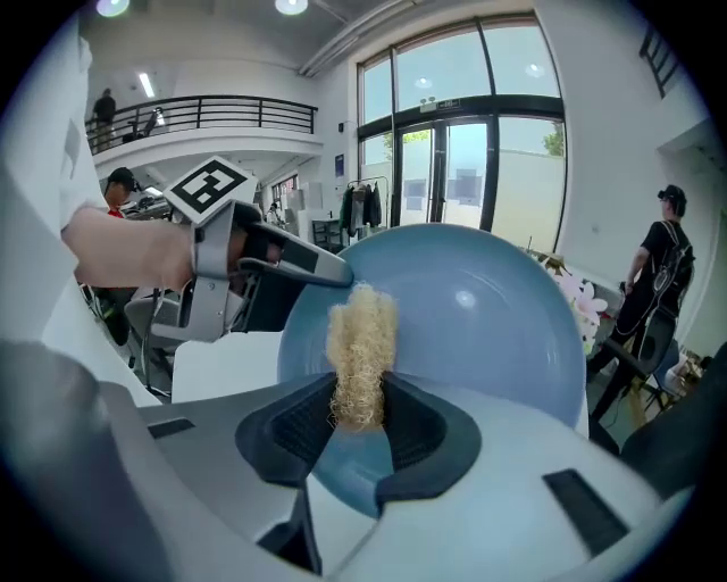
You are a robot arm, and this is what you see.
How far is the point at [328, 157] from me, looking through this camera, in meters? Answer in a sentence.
The depth of the point at [328, 157] is 3.33 m.
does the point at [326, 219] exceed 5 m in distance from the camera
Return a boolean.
false
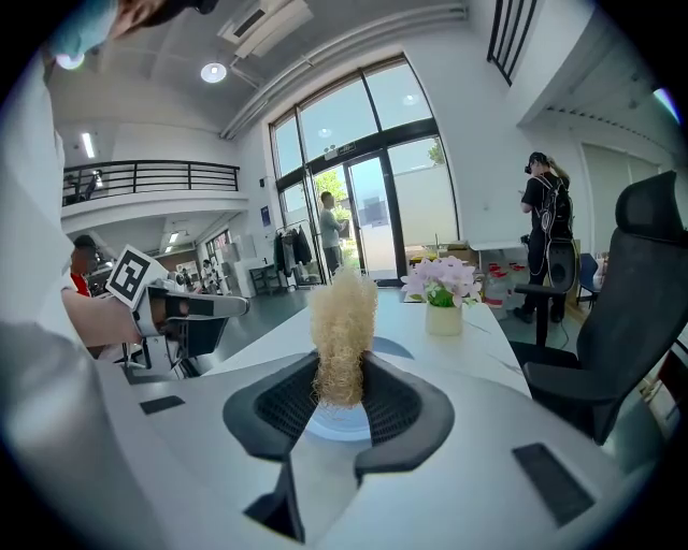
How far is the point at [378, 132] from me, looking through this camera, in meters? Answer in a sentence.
The depth of the point at [378, 132] is 2.24 m.
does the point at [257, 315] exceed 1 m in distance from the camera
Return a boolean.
true
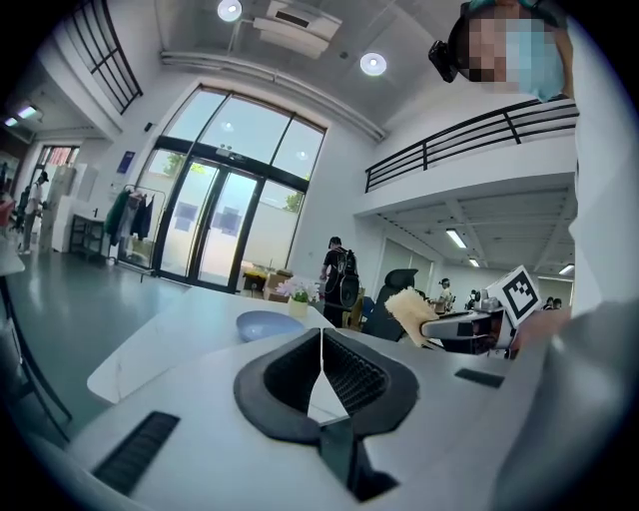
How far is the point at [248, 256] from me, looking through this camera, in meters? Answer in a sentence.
The depth of the point at [248, 256] is 2.79 m.
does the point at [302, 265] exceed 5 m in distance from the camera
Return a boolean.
false
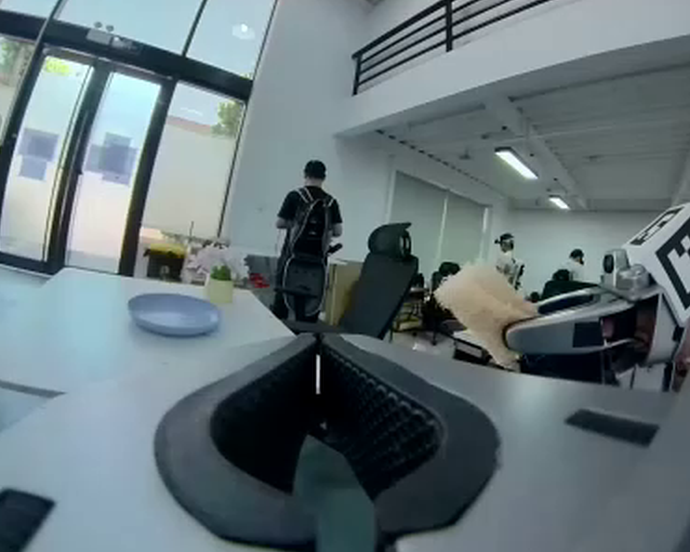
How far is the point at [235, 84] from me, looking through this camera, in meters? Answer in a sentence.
The depth of the point at [235, 84] is 2.67 m.
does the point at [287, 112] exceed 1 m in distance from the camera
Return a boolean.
true
